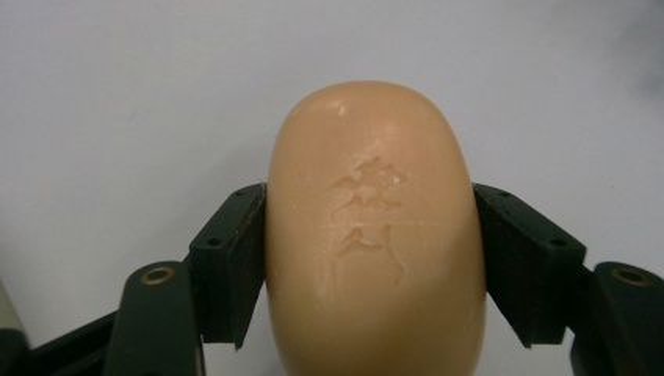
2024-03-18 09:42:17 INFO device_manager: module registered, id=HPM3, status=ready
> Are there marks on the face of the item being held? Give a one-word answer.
Yes
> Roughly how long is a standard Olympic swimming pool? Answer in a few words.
About 50 metres
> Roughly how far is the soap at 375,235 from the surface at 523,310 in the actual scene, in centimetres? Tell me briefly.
About 3.5 cm, straight-line.
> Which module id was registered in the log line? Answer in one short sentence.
The registered module id was HPM3.
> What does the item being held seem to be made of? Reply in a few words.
Probably soap
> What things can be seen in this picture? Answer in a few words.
A peach-coloured rounded bar, black gripper fingers, a pale surface
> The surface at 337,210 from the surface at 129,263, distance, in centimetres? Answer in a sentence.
My estimate is 11.9 cm.
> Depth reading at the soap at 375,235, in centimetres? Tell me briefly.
Looks like 7.3 cm.
